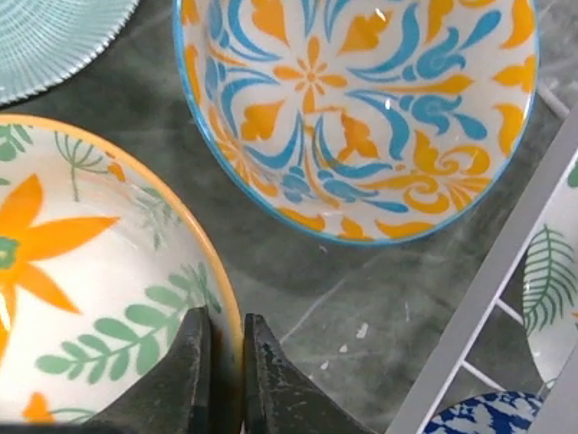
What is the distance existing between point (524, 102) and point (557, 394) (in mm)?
96

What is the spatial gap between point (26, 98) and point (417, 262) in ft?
0.542

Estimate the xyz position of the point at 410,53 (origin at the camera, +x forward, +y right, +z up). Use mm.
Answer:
(220, 45, 61)

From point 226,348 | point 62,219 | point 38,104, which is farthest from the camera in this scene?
point 38,104

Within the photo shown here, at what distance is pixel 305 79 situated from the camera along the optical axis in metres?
0.212

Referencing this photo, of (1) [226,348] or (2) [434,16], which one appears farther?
(2) [434,16]

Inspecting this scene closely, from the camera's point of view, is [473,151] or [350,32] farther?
[350,32]

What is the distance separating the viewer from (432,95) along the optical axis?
217 mm

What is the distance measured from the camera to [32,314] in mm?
157

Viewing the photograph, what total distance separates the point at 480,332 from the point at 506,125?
0.104 metres

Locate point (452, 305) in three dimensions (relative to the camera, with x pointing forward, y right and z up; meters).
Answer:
(0.251, 0.071, -0.039)

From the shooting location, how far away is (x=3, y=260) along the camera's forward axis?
15.4 centimetres

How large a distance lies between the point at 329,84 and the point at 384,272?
80mm

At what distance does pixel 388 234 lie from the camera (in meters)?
0.175

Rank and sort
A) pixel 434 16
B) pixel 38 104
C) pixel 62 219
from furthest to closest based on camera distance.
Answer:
pixel 434 16 > pixel 38 104 > pixel 62 219

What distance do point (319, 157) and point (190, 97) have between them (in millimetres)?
73

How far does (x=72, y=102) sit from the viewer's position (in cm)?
19.0

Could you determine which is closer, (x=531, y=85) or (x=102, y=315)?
(x=102, y=315)

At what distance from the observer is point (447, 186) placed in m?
0.192

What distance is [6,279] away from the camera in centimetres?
15.5

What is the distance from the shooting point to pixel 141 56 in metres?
0.199

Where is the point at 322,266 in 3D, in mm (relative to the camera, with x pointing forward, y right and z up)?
(227, 13, -20)

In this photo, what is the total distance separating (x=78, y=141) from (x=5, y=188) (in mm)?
32
